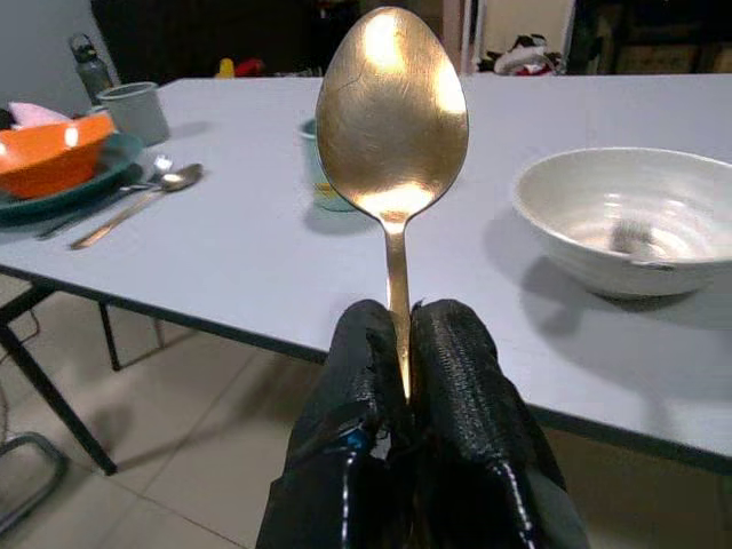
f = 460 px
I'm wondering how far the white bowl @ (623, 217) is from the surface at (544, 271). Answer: Around 7.4 centimeters
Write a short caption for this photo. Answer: Gripper holding up a spoon
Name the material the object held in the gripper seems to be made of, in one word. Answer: Metal
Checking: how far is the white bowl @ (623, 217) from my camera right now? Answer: Around 36.1 centimeters
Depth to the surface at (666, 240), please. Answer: Around 34.3 centimeters
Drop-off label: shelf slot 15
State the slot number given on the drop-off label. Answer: Slot 15
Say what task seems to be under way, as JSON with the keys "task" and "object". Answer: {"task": "picking up or placing tableware", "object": "spoon"}
